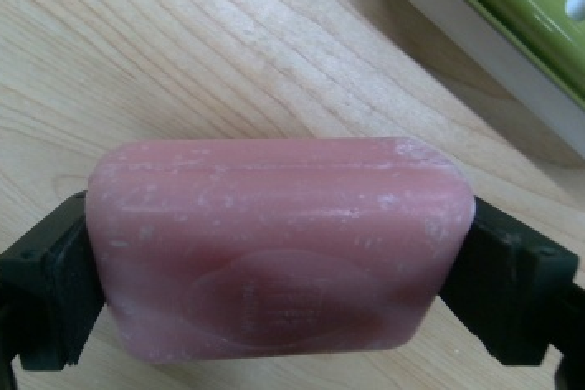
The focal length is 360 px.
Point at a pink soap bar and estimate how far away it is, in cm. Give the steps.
Location: (275, 243)
Edge pixels: (94, 254), (461, 240)
Span in pixels = sqrt((461 - 94)**2 + (254 - 240)**2) = 367 px
Actual span ~ 6.8 cm
Depth = focal length * actual span / span in pixels = 360 * 6.8 / 367 = 6.7 cm
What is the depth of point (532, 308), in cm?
6.2
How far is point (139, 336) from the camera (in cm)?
7.8
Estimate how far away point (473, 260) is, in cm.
7.2
